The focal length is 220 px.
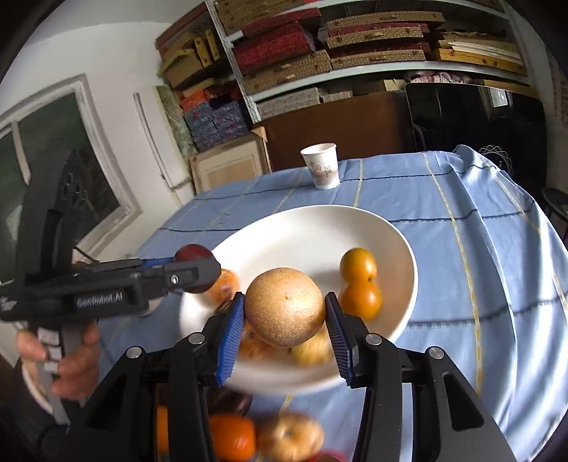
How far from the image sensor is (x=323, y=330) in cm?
14.6

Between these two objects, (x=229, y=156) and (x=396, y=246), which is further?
(x=229, y=156)

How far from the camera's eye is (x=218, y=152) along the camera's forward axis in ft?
4.541

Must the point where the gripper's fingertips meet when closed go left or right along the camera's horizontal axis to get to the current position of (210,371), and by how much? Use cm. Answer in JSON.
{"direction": "left", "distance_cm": 2.8}

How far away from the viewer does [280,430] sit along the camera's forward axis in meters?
0.105

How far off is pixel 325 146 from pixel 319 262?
282 mm

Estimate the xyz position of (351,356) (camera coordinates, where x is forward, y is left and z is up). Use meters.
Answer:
(0.071, -0.025, -0.042)

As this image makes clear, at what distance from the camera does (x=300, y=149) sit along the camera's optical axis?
3.996 ft

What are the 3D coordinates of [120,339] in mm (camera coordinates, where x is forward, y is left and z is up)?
(253, 266, -157)

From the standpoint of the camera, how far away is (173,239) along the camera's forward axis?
0.479 metres

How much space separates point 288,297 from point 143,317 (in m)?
0.308

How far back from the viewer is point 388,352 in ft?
0.224

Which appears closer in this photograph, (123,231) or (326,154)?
(326,154)

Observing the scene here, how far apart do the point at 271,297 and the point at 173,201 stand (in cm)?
160.6

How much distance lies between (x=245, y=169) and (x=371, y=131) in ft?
2.631

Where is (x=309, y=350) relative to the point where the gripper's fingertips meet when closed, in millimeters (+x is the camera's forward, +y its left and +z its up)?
(10, -15, -38)

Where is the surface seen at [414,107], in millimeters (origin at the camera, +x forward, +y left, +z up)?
(777, -625, 657)

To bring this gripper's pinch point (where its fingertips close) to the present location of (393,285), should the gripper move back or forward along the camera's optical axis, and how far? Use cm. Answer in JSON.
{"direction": "forward", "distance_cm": 5.4}

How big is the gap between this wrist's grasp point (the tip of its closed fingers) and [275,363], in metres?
0.078

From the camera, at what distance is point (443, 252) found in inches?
8.23

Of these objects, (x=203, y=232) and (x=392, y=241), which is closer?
(x=392, y=241)

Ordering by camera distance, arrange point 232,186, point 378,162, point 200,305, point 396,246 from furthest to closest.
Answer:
point 232,186 > point 378,162 > point 200,305 > point 396,246

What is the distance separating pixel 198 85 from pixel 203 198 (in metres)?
1.275

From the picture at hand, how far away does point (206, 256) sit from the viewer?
0.157 meters

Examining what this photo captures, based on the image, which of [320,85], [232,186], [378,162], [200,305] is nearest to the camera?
[200,305]

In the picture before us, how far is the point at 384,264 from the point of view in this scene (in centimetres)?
21.3

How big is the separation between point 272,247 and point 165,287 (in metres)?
0.203
